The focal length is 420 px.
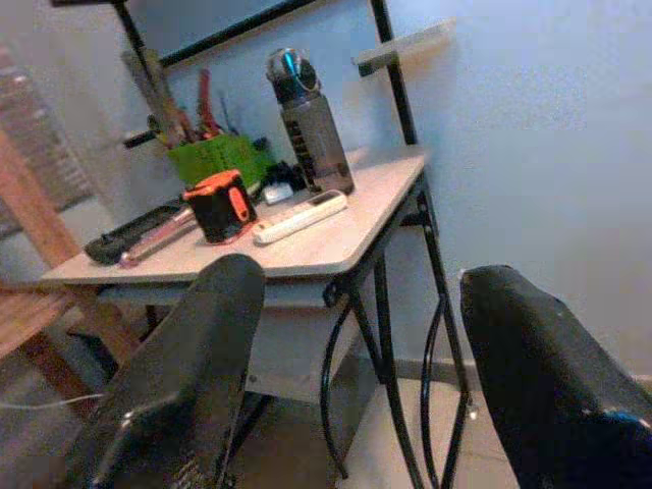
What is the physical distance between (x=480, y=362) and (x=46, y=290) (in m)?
1.083

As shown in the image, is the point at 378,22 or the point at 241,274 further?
the point at 378,22

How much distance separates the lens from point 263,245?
56.6cm

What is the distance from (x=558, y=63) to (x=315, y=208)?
1.467ft

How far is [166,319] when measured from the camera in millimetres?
72

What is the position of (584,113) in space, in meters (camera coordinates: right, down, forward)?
(0.410, -0.209, 0.664)

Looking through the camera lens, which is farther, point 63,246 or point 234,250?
point 63,246

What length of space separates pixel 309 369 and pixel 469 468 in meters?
0.442

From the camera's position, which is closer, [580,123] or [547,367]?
[547,367]

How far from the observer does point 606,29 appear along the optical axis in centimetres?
59.6

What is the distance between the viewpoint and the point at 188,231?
0.736 m

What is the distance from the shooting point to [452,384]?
3.558ft

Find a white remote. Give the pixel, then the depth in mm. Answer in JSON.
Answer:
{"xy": [301, 216], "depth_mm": 570}

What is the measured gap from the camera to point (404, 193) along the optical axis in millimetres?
616

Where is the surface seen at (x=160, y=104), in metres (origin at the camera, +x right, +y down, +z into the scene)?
(-0.345, -0.284, 0.845)

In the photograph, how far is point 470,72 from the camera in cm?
70.4

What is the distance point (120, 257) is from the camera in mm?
711

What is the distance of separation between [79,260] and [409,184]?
63.8cm
